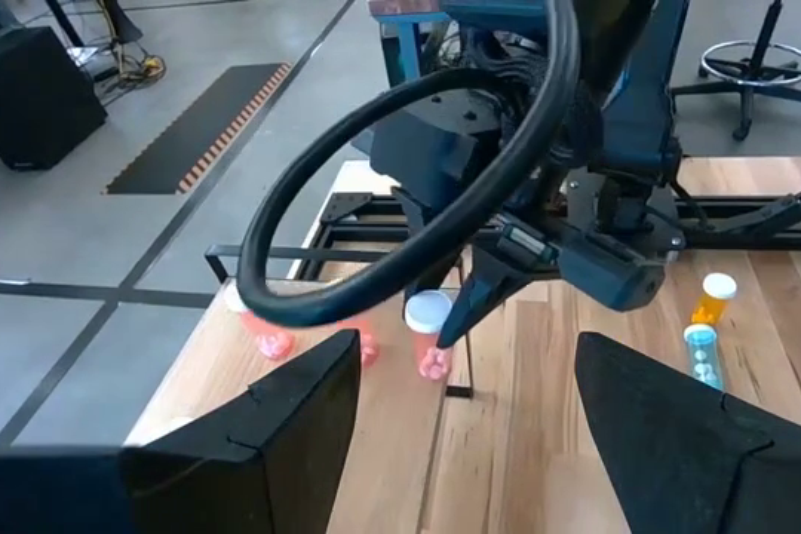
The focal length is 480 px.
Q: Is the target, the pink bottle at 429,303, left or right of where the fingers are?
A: The pink bottle at 429,303 is positioned to the gripper's left.
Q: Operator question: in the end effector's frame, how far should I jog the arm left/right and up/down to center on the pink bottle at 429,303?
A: To center the pink bottle at 429,303 on the tool axis, the gripper moves 1 centimeter left and 6 centimeters down.
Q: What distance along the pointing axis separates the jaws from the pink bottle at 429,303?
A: The gripper's remaining advance to be level with the pink bottle at 429,303 is 16 centimeters.
